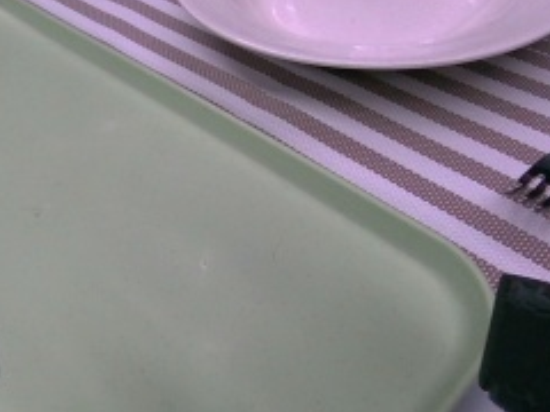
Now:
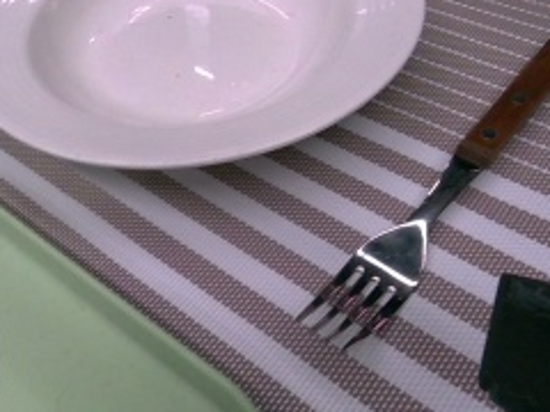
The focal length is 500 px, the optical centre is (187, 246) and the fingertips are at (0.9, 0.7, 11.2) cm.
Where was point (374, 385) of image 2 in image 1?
out of view
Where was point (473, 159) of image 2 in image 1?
out of view
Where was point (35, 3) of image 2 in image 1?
out of view
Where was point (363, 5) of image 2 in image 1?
out of view
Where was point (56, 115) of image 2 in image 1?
[245, 23]
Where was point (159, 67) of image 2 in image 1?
[334, 14]
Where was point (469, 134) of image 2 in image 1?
out of view
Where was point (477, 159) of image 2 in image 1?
out of view
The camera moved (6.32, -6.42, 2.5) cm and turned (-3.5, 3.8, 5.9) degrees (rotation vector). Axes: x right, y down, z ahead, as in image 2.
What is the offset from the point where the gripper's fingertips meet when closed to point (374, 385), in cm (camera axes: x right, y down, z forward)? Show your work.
In image 1: out of view, so can't triangulate
Estimated depth ~ 16.1 cm
Right of the camera = (x - centre x) * depth / focal length = (374 - 187) * 16.1 / 500 = 6.0 cm
Down from the camera = (y - centre y) * depth / focal length = (385 - 246) * 16.1 / 500 = 4.5 cm
From the fingertips = (right, down, depth) - fingertips = (6.0, 4.5, 16.1) - (0.9, 0.7, 11.2) = (5.1, 3.8, 4.9) cm
Between the fingers? no
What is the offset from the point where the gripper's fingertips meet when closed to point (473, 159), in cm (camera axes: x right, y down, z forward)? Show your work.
In image 1: out of view, so can't triangulate
Estimated depth ~ 19.6 cm
Right of the camera = (x - centre x) * depth / focal length = (473 - 187) * 19.6 / 500 = 11.2 cm
Down from the camera = (y - centre y) * depth / focal length = (159 - 246) * 19.6 / 500 = -3.4 cm
From the fingertips = (right, down, depth) - fingertips = (11.2, -3.4, 19.6) - (0.9, 0.7, 11.2) = (10.3, -4.1, 8.4) cm
Between the fingers? no
